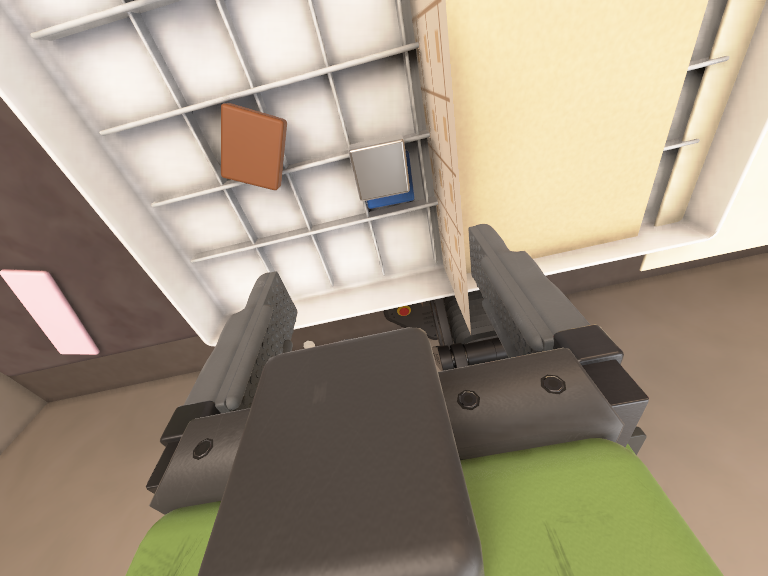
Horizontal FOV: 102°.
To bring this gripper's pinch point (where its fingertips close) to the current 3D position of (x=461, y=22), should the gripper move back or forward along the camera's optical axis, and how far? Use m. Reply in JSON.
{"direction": "forward", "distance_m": 0.074}

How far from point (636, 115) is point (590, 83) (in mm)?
58

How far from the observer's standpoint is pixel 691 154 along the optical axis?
0.312m

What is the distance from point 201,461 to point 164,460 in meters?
0.024

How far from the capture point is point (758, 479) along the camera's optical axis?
76.3 centimetres

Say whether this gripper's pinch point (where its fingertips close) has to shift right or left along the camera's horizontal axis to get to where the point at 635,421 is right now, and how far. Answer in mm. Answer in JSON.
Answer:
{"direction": "right", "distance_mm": 63}

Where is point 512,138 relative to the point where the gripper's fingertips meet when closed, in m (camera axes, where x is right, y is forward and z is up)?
(0.121, 0.125, 0.129)

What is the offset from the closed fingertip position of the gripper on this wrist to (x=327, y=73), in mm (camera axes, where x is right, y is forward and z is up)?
(-43, 97, 169)

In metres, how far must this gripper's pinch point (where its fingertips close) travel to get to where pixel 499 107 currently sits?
0.211

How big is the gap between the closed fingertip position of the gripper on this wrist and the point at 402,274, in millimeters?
236

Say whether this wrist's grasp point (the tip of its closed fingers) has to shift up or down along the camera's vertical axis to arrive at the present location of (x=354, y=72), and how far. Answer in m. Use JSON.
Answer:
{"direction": "up", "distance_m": 0.178}

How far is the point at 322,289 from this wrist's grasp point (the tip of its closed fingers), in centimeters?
25.3

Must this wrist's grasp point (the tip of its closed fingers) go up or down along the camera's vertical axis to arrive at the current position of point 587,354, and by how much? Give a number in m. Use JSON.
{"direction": "down", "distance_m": 0.025}

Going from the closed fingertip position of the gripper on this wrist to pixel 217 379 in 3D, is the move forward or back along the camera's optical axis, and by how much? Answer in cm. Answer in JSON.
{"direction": "back", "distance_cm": 5.8}

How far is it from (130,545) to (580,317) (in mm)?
1454

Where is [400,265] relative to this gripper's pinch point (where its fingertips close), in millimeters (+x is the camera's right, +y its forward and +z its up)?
(24, 227, 20)

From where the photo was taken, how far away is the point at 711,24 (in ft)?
0.863

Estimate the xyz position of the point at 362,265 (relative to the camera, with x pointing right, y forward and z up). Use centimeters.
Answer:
(-2.7, 38.2, 2.8)

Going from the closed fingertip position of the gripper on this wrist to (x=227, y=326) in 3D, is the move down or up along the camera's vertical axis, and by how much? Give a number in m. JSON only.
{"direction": "down", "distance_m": 0.023}

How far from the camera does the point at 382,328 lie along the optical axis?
1441 millimetres
